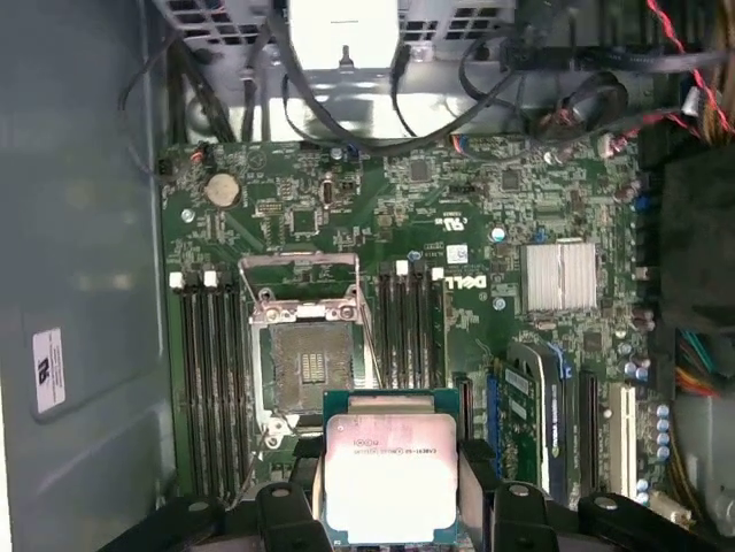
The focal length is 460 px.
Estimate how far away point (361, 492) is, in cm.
14.2
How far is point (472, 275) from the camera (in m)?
0.294
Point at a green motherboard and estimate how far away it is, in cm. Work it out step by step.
Location: (338, 269)
Opposite edges: (169, 324), (631, 324)
Span in pixels = 631 - 169 = 462 px
Actual span ≈ 30.0 cm
Distance from the camera = focal length · actual span / span in pixels = 460 · 30.0 / 462 = 29.9 cm
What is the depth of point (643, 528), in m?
0.091
